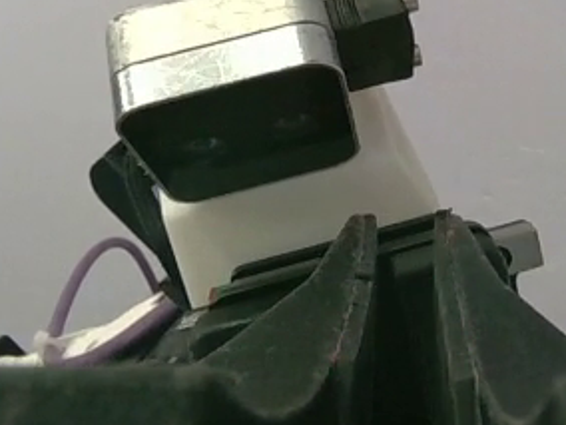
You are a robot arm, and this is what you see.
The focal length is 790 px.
**Question:** Along the viewing direction, how far away is the surface at (433,106), in mm?
**Answer:** 688 mm

**Question:** the depth at the surface at (421,148), in mm?
**Answer:** 696 mm

**Question:** Depth reading at the surface at (68,224), in mm?
**Answer:** 730 mm

**Question:** So how far away from us is the surface at (196,78) in this picture, in mm?
**Answer:** 143 mm

**Question:** From this vantage point, how far off is the surface at (16,266), in mm?
**Answer:** 742 mm

